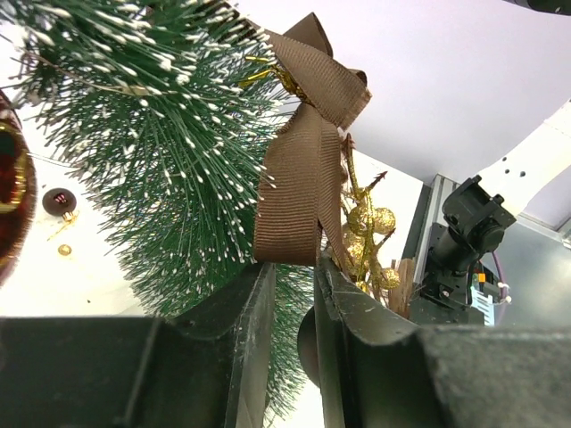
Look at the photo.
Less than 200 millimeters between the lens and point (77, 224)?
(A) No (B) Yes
A
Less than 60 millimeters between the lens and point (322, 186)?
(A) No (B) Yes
A
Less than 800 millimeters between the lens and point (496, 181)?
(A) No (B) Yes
B
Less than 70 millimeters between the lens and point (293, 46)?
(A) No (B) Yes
A
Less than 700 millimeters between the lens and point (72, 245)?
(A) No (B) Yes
B
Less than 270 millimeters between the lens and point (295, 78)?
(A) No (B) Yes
B
